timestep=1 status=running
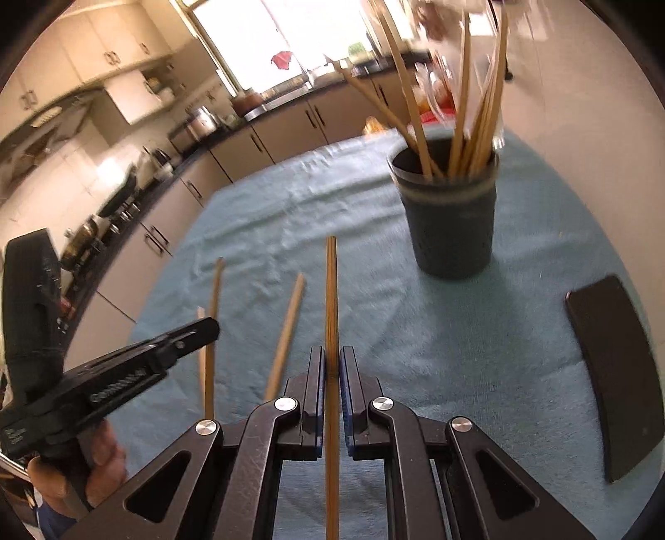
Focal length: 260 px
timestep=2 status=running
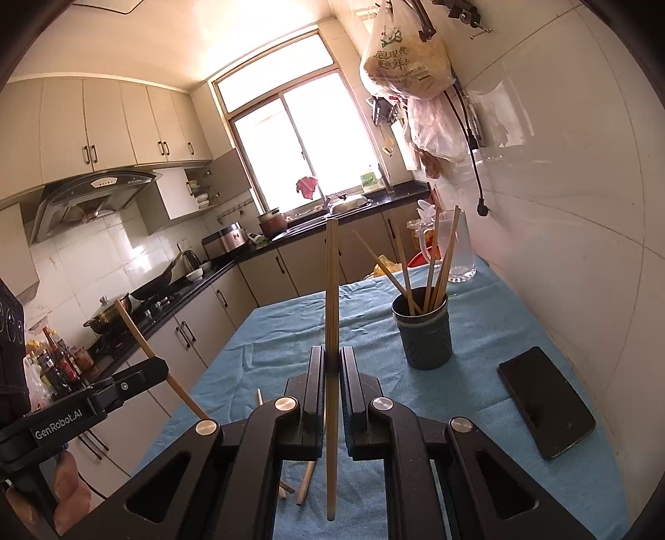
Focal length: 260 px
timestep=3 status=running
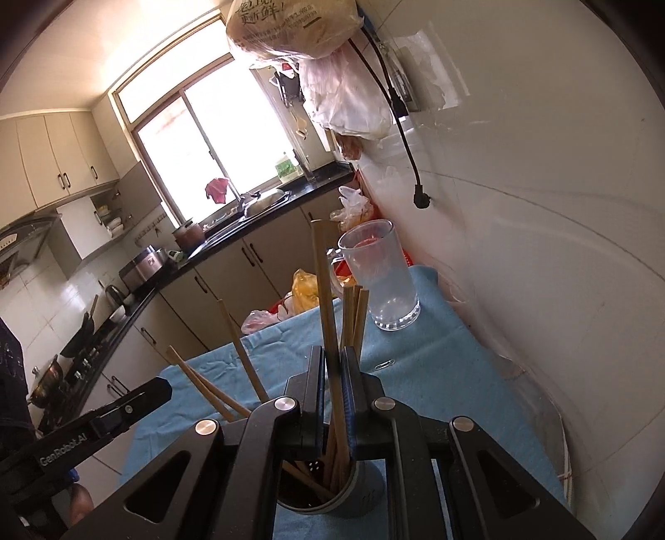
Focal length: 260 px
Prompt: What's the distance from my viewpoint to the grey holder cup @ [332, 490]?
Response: Roughly 6.2 in.

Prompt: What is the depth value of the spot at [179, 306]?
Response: Roughly 59.5 in.

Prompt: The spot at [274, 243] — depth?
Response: Roughly 54.6 in.

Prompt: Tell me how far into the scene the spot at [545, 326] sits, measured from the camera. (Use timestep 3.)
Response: Roughly 10.4 in.

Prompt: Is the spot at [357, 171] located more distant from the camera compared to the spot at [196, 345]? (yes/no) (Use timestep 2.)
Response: Yes.

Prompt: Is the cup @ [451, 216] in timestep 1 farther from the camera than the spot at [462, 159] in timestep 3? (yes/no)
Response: No.

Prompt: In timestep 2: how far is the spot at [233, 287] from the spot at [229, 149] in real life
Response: Roughly 51.7 in.

